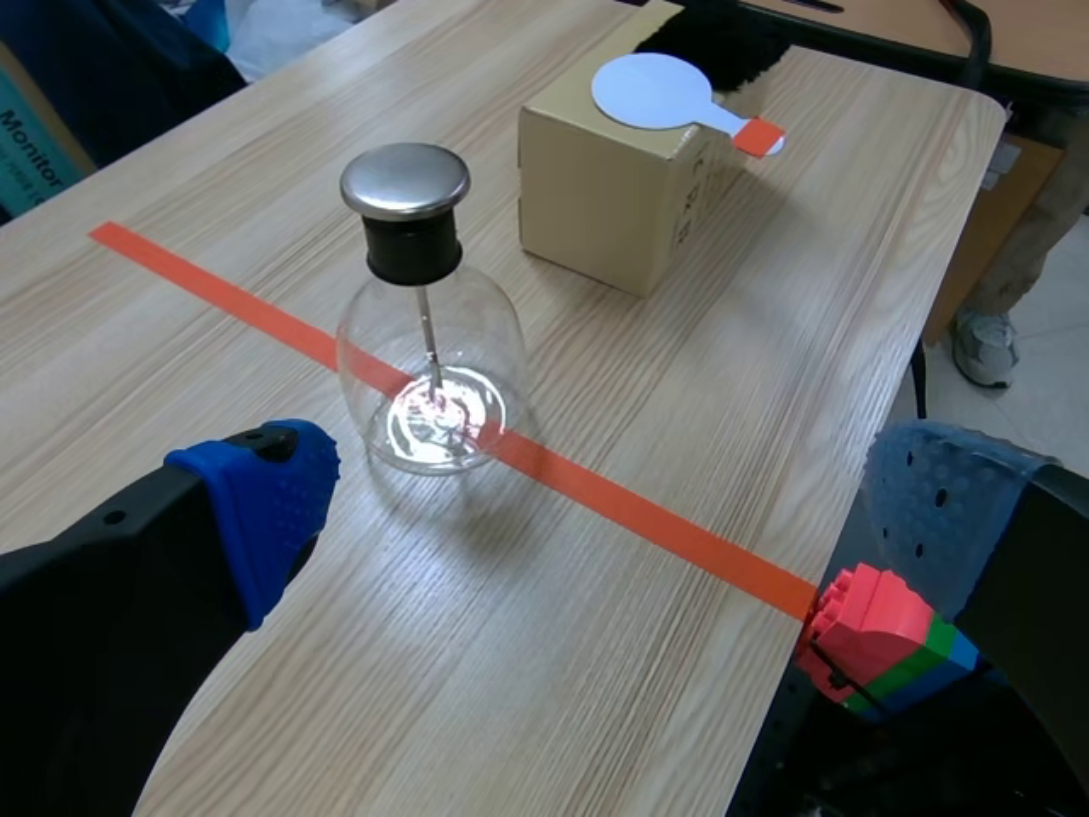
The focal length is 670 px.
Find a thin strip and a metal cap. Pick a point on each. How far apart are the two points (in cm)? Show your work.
Thin strip: at (610, 501), depth: about 34.7 cm
Metal cap: at (410, 179), depth: about 25.3 cm
Offset in the image plane: about 15.7 cm
Depth offset = 34.7 - 25.3 = 9.4 cm
Distance = sqrt(offset in the image plane^2 + depth offset^2) = sqrt(15.7^2 + 9.4^2) = 18.3 cm
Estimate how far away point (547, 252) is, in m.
0.451
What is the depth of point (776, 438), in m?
0.371
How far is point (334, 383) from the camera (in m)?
0.392
